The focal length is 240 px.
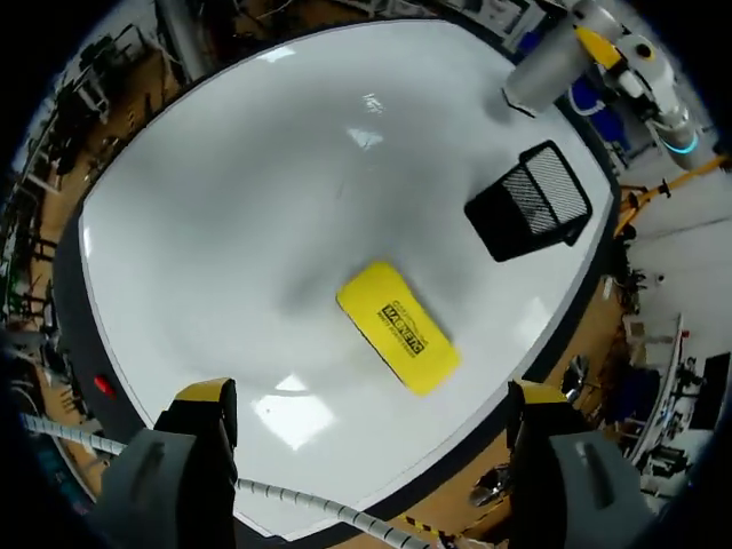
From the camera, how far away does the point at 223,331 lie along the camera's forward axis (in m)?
0.183

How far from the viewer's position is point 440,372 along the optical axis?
0.180 m

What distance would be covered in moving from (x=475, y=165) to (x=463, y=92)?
0.148 meters

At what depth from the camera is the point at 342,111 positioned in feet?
0.734

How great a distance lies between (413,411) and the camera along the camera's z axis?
199 mm

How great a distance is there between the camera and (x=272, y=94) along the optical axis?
8.48 inches

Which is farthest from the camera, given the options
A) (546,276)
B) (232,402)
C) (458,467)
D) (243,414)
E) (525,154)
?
(546,276)

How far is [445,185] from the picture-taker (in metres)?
0.229

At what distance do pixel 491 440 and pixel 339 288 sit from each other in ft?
0.809

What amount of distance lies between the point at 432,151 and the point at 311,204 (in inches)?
5.67

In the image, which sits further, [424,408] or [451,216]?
[451,216]

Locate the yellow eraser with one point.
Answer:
(397, 326)

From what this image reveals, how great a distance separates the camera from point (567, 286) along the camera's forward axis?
0.244 m

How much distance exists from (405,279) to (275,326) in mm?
121

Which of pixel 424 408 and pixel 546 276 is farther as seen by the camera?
pixel 546 276

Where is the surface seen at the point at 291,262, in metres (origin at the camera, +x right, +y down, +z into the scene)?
(-0.070, -0.015, 0.199)

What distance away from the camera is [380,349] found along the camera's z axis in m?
0.176

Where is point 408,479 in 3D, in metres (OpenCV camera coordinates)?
(0.039, 0.212, 0.189)
